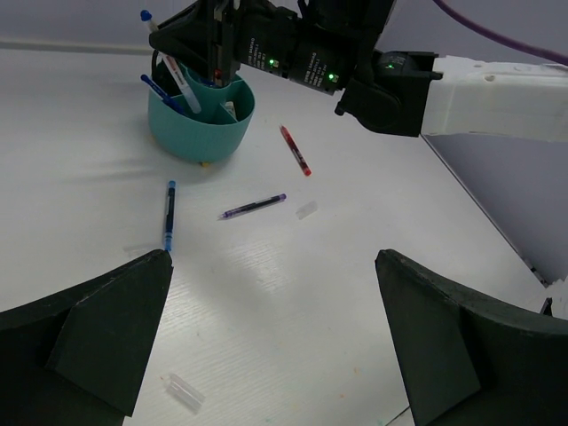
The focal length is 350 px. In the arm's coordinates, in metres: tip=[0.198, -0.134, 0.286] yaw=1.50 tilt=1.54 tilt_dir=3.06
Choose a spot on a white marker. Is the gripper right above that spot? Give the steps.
White marker: pixel (170, 62)
Going straight down, the gripper lands at: (183, 387)
Offset right in the image: about -0.087 m
Offset up in the image: about 0.297 m
Image right, in the arm's axes = (cos(yaw), sin(yaw)) = (cos(1.50), sin(1.50)) = (0.071, 0.997)
Image up, in the arm's axes = (-sin(yaw), cos(yaw)) = (-0.997, 0.071)
Move = offset right * image right + offset up * image up = -0.087 * (0.071, 0.997) + 0.297 * (-0.997, 0.071) = (-0.302, -0.066) m
Goal = tip + move = (0.198, -0.134) + (-0.302, -0.066) = (-0.104, -0.200) m
Distance to move = sqrt((-0.302)^2 + (-0.066)^2) = 0.309 m
Lined up (within 0.02 m)? 0.309 >= 0.02, so no
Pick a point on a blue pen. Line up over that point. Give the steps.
Blue pen: pixel (156, 89)
Going straight down, the gripper lands at: (183, 387)
Offset right in the image: about -0.100 m
Offset up in the image: about 0.307 m
Image right, in the arm's axes = (cos(yaw), sin(yaw)) = (cos(1.50), sin(1.50)) = (0.071, 0.997)
Image up, in the arm's axes = (-sin(yaw), cos(yaw)) = (-0.997, 0.071)
Move = offset right * image right + offset up * image up = -0.100 * (0.071, 0.997) + 0.307 * (-0.997, 0.071) = (-0.313, -0.078) m
Goal = tip + move = (0.198, -0.134) + (-0.313, -0.078) = (-0.115, -0.212) m
Distance to move = sqrt((-0.313)^2 + (-0.078)^2) = 0.323 m
Lined up to begin with (within 0.02 m)? 0.323 >= 0.02, so no
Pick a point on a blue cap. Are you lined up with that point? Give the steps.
Blue cap: pixel (148, 15)
Going straight down, the gripper lands at: (183, 387)
Offset right in the image: about -0.116 m
Offset up in the image: about 0.313 m
Image right, in the arm's axes = (cos(yaw), sin(yaw)) = (cos(1.50), sin(1.50)) = (0.071, 0.997)
Image up, in the arm's axes = (-sin(yaw), cos(yaw)) = (-0.997, 0.071)
Move = offset right * image right + offset up * image up = -0.116 * (0.071, 0.997) + 0.313 * (-0.997, 0.071) = (-0.320, -0.093) m
Goal = tip + move = (0.198, -0.134) + (-0.320, -0.093) = (-0.122, -0.227) m
Distance to move = sqrt((-0.320)^2 + (-0.093)^2) = 0.333 m
Lined up (within 0.02 m)? 0.333 >= 0.02, so no
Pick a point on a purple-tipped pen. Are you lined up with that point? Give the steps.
Purple-tipped pen: pixel (272, 200)
Going straight down, the gripper lands at: (183, 387)
Offset right in the image: about 0.090 m
Offset up in the image: about 0.271 m
Image right, in the arm's axes = (cos(yaw), sin(yaw)) = (cos(1.50), sin(1.50)) = (0.071, 0.997)
Image up, in the arm's axes = (-sin(yaw), cos(yaw)) = (-0.997, 0.071)
Move = offset right * image right + offset up * image up = 0.090 * (0.071, 0.997) + 0.271 * (-0.997, 0.071) = (-0.264, 0.109) m
Goal = tip + move = (0.198, -0.134) + (-0.264, 0.109) = (-0.066, -0.025) m
Distance to move = sqrt((-0.264)^2 + 0.109^2) = 0.286 m
Lined up (within 0.02 m)? 0.286 >= 0.02, so no
